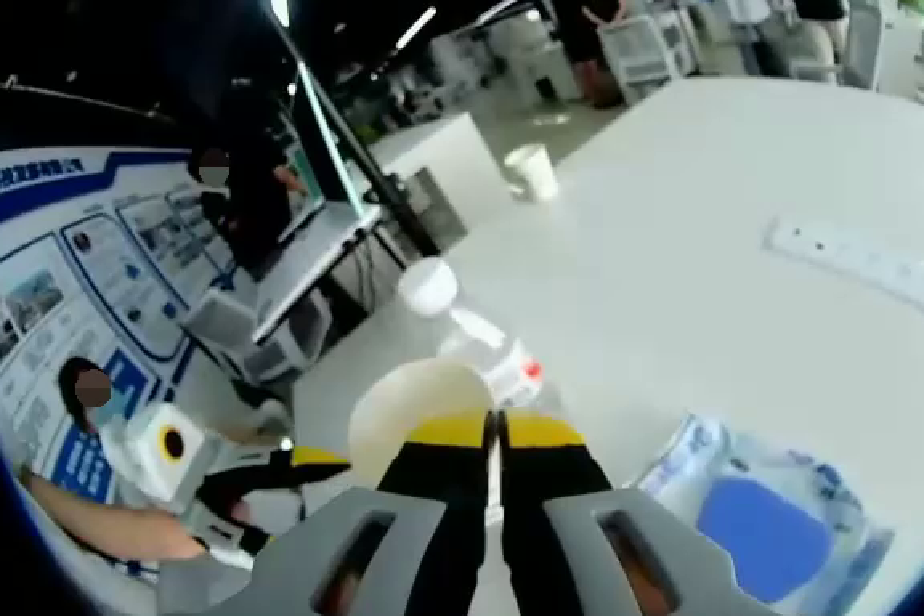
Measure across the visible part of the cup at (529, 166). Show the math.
Real span ~ 10.4 cm
Opposite edges: (520, 146), (546, 200)
Span in pixels = sqrt((546 - 520)**2 + (200 - 146)**2) = 60 px
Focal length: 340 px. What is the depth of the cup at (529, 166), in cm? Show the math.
Distance from the camera = focal length * real span / span in pixels = 340 * 10.4 / 60 = 58.9 cm
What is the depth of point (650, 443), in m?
0.205
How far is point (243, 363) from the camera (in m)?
1.244
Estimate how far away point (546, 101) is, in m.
4.096
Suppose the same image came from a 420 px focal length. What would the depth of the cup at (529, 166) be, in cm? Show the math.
Distance from the camera = focal length * real span / span in pixels = 420 * 10.4 / 60 = 72.8 cm
